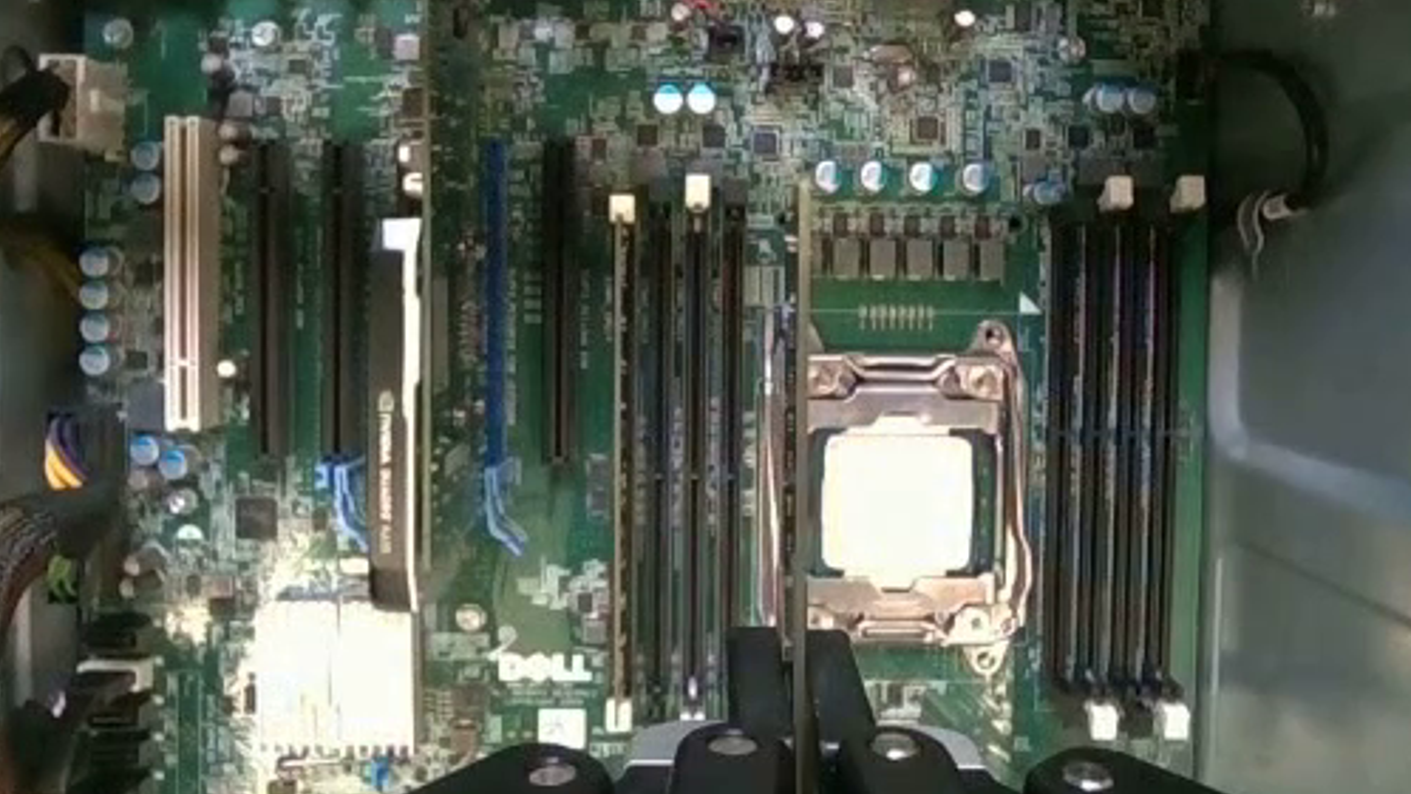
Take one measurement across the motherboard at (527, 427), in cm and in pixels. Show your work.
Real size ≈ 30.8 cm
Edge pixels: (128, 435), (1202, 414)
Apparent size = √((1202 - 128)² + (435 - 414)²) = 1074 px
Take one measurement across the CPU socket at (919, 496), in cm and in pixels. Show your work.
Real size ≈ 8.2 cm
Edge pixels: (919, 355), (919, 642)
Apparent size = 642 - 355 = 287 px
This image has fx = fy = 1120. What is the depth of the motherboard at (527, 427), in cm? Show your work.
Depth = focal length × real size / apparent size = 1120 × 30.8 / 1074 = 32.1 cm
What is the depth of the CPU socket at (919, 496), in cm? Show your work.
Depth = focal length × real size / apparent size = 1120 × 8.2 / 287 = 32.0 cm
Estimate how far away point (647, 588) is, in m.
0.32
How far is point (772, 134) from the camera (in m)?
0.32
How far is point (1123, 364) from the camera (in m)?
0.32
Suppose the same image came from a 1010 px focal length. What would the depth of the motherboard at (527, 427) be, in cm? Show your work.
Depth = focal length × real size / apparent size = 1010 × 30.8 / 1074 = 29.0 cm
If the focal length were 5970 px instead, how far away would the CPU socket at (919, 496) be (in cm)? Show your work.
Depth = focal length × real size / apparent size = 5970 × 8.2 / 287 = 170.6 cm
